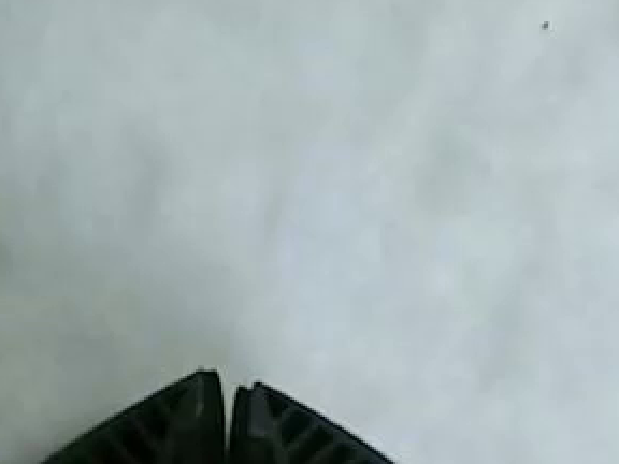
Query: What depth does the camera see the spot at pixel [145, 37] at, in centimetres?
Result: 13.9 cm
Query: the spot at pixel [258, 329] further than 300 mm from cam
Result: no
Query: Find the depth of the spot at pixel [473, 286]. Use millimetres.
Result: 140 mm
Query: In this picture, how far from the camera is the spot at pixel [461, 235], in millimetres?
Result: 140 mm
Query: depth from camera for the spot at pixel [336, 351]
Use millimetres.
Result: 137 mm
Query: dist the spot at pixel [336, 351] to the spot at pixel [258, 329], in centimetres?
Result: 1.1 cm
